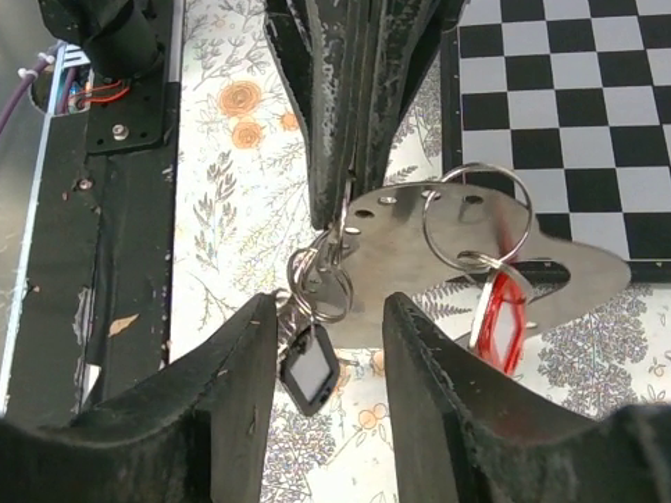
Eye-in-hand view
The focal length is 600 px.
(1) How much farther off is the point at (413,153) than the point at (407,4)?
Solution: It's 351 millimetres deeper.
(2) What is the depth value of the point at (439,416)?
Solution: The point at (439,416) sits about 76 millimetres away.
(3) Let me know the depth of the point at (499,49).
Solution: Somewhere near 484 millimetres.
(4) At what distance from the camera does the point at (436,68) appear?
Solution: 509 millimetres, roughly.
